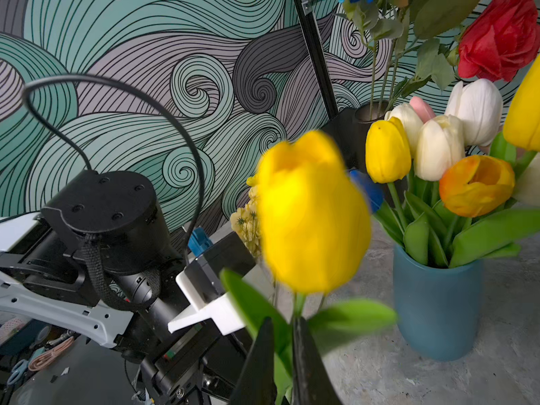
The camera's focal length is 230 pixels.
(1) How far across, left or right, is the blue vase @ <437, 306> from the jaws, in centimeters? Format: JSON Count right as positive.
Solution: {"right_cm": 16.1}
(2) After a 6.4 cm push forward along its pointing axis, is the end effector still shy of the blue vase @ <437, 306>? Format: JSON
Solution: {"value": true}
